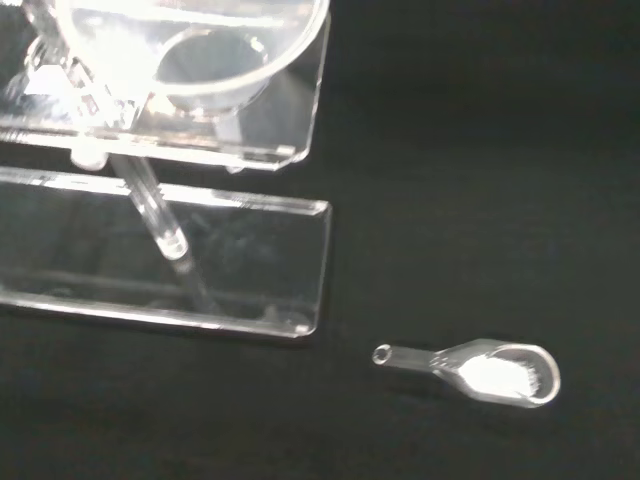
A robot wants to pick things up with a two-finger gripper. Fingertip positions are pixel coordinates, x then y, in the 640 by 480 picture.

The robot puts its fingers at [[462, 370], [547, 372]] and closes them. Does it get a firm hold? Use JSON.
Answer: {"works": false, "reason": "too_narrow"}

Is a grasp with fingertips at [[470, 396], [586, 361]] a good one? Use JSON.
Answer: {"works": false, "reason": "slips"}

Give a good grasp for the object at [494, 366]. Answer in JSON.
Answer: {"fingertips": [[489, 314], [494, 432]]}

